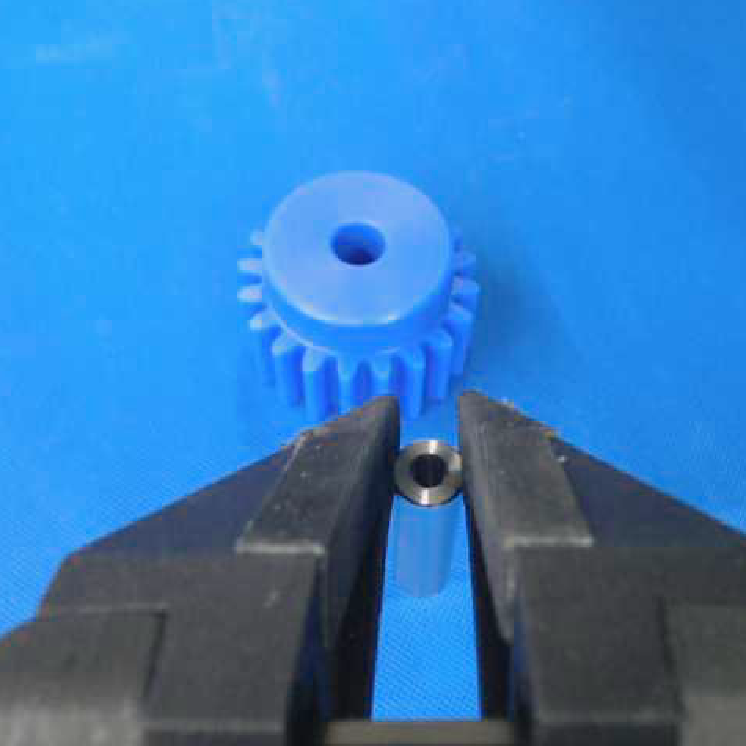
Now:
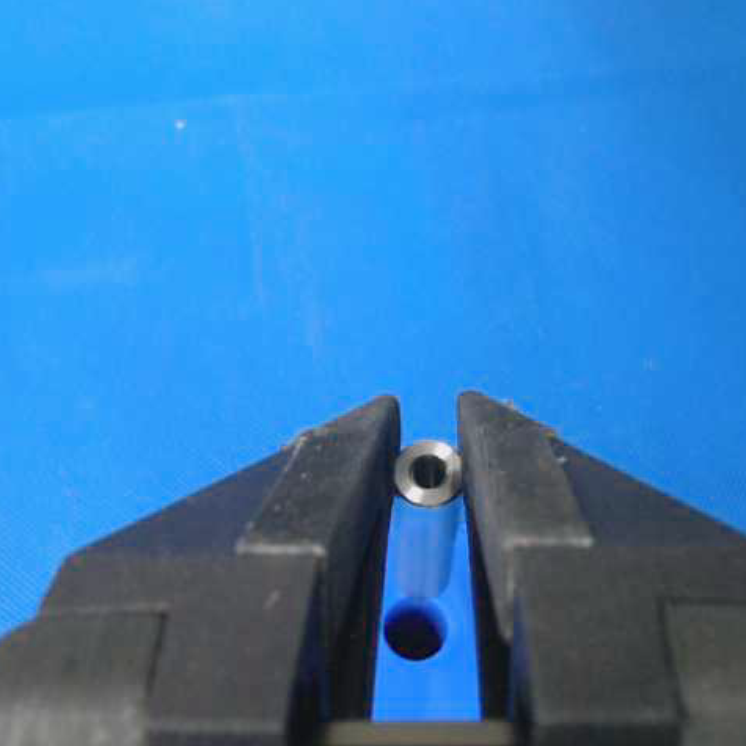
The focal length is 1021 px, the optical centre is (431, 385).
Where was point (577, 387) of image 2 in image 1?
[499, 121]
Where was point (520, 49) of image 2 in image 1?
out of view
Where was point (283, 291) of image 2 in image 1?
[241, 58]
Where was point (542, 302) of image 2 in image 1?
[468, 60]
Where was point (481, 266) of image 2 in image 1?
[413, 35]
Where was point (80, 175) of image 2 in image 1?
out of view
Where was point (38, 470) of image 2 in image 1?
[37, 196]
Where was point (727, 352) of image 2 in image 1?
[630, 92]
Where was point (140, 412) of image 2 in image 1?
[122, 151]
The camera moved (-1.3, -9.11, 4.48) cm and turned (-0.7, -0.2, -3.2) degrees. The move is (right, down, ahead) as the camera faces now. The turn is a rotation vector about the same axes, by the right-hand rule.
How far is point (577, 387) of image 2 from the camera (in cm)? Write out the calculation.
Match in image 1: (499, 121)
Lens distortion: small
Without the rotation = (499, 121) rotated by (0.7, 0.2, 3.2) degrees = (518, 112)
Parallax in y = 112 - 387 = -275 px
Pixels from centre = 112 - 385 = -273 px
Depth = (focal length × move down - pixels from centre × move ahead) / parallax = (1021 × (-9.11) - (-273) × 4.48) / (-275) = (-9301.31 - (-1223.04)) / (-275) = -8078.27 / (-275) = 29.4 cm
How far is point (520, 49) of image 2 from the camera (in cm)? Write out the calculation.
Match in image 1: out of view, so can't triangulate
Depth by eye ≈ 35.8 cm
